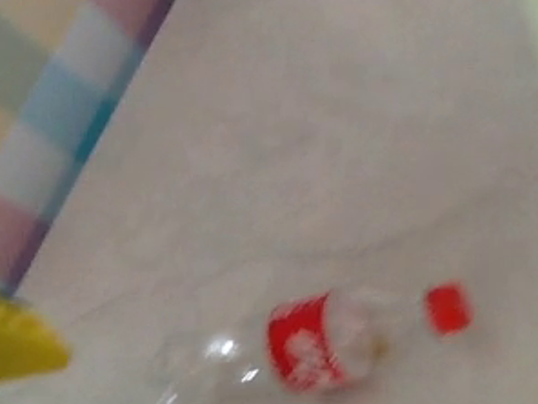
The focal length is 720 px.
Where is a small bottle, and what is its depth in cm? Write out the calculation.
Pixel: (326, 343)
Edge pixels: (299, 301), (325, 392)
Size in the image = sqrt((325 - 299)^2 + (392 - 301)^2) = 95 px
Physical size ≈ 6.2 cm
Depth = focal length * physical size / size in the image = 720 * 6.2 / 95 = 47.0 cm
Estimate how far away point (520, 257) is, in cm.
46.2
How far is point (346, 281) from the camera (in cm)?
53.6
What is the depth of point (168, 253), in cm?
67.1
